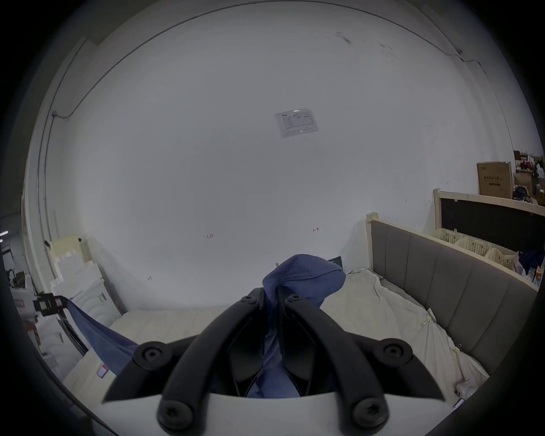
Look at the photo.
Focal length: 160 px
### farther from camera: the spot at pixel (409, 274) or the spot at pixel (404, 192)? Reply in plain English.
Between the spot at pixel (404, 192) and the spot at pixel (409, 274), the one that lies farther from the camera is the spot at pixel (404, 192).

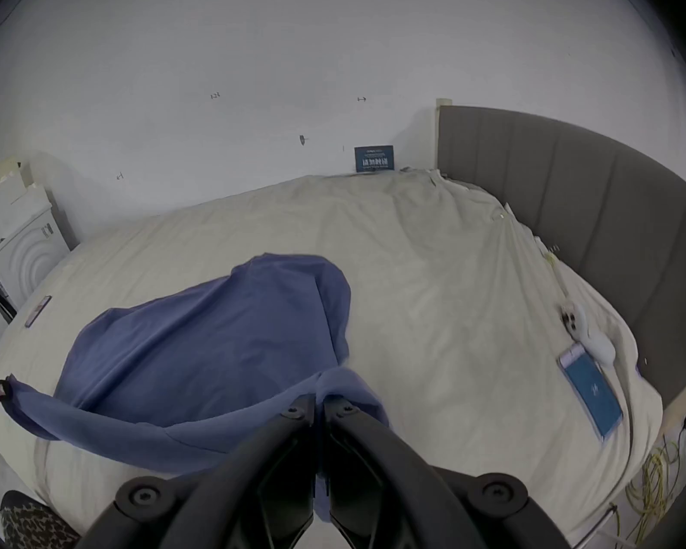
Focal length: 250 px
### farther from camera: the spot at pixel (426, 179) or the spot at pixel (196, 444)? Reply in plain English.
Between the spot at pixel (196, 444) and the spot at pixel (426, 179), the one that lies farther from the camera is the spot at pixel (426, 179).

